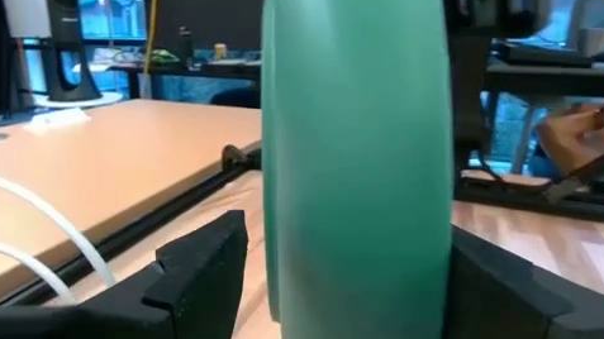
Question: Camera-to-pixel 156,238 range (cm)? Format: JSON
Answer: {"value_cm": 55.3}

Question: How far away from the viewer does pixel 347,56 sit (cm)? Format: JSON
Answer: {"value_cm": 7.7}

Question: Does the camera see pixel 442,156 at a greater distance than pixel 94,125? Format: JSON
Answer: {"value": false}

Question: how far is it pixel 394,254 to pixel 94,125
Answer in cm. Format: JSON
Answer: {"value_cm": 135.4}

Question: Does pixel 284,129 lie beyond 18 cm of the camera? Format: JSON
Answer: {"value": false}

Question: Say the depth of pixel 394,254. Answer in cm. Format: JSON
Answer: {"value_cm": 8.0}

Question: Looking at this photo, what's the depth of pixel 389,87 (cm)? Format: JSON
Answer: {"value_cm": 7.6}

